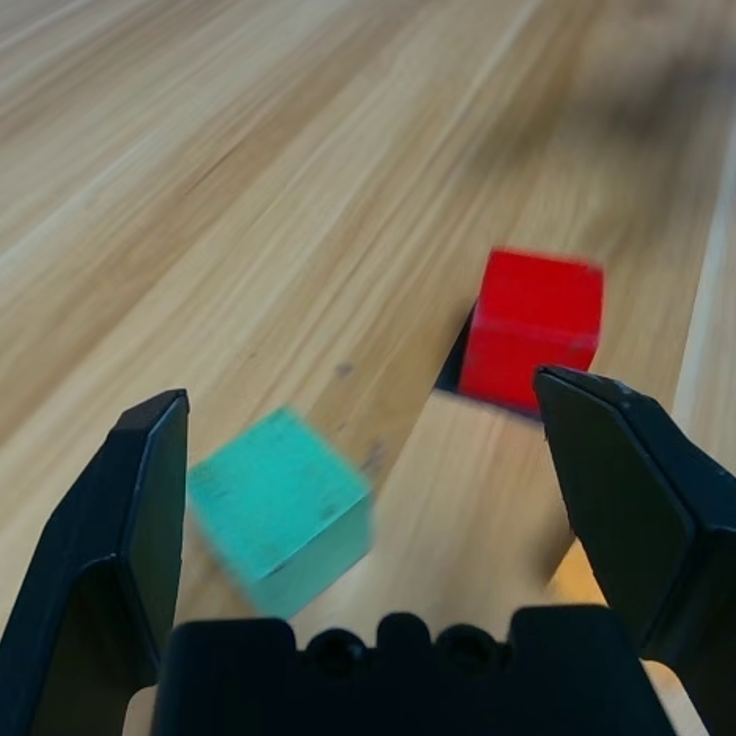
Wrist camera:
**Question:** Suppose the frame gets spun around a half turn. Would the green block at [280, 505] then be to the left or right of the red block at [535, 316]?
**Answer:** Right.

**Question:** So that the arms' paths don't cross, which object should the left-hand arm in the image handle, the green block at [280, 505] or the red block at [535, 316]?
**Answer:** The green block.

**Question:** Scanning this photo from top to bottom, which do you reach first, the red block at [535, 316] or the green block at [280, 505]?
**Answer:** The red block.

